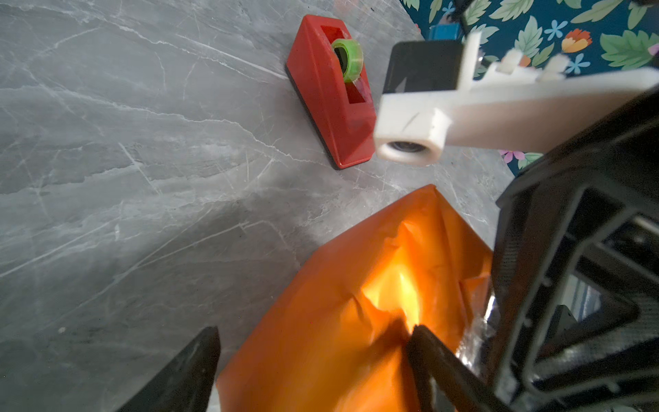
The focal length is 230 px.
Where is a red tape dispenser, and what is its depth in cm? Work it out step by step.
Pixel: (332, 96)
Edges: (304, 104), (366, 73)
Apparent size = √((366 - 304)² + (104 - 73)²) = 69 px
True size ≈ 7.9 cm
Distance = focal length · true size / apparent size = 230 · 7.9 / 69 = 26.3 cm
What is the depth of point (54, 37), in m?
0.191
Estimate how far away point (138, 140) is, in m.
0.192
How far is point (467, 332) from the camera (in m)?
0.092
